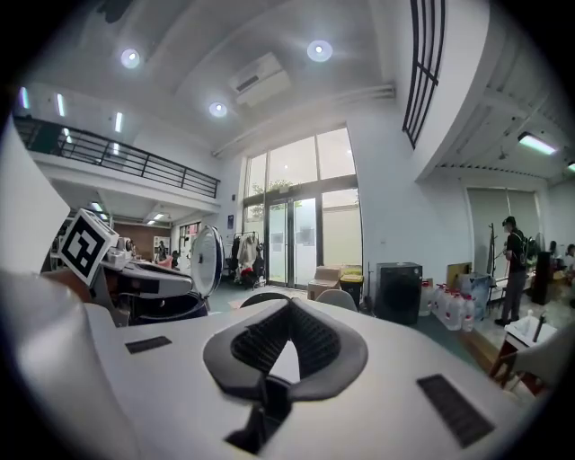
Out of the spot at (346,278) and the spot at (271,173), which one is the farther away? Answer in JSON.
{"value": "spot at (271,173)"}
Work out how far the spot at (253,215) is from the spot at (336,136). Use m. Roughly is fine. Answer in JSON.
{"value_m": 4.5}
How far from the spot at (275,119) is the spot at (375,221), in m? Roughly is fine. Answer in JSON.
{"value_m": 5.1}
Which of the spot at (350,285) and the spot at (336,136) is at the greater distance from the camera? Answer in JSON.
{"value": "spot at (336,136)"}
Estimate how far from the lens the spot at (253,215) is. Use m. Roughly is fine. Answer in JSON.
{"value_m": 5.8}
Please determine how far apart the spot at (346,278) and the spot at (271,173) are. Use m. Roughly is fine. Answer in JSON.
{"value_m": 4.9}
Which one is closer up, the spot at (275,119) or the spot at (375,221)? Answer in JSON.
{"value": "spot at (375,221)"}
